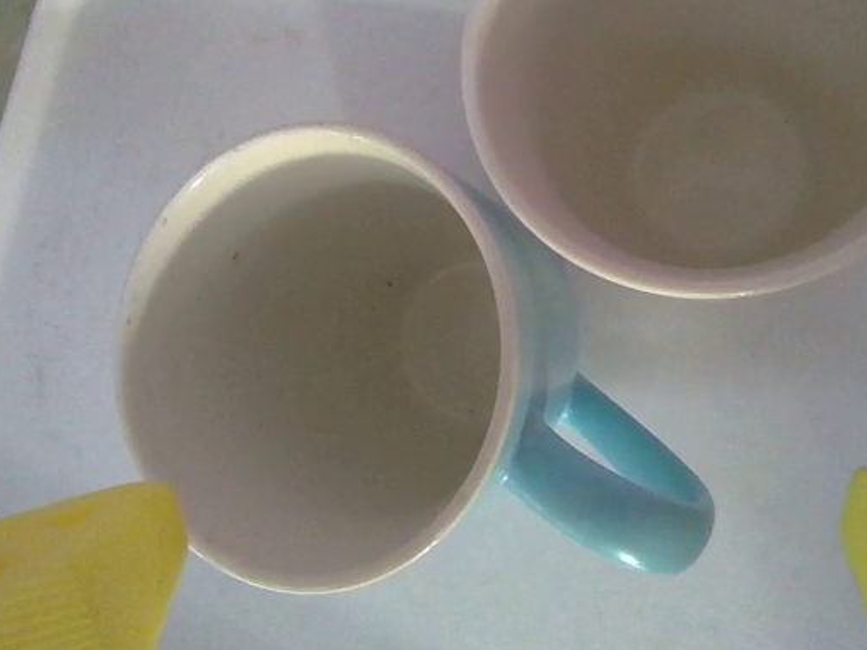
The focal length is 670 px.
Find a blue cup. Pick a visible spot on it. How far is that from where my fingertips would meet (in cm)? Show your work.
Where the fingertips would meet: pixel (512, 507), depth ≈ 9.3 cm
Blue cup: pixel (333, 381), depth ≈ 18.1 cm
Ahead = object depth - fingertip depth = 18.1 - 9.3 = 8.8 cm
Right of the fingertips ≈ -4.7 cm
Down from the fingertips ≈ 0.0 cm
Distance = √(ahead² + right² + down²) = √(8.8² + (-4.7)² + 0.0²) = 10.0 cm
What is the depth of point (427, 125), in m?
0.230
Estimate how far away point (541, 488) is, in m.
0.109
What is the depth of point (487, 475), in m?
0.103
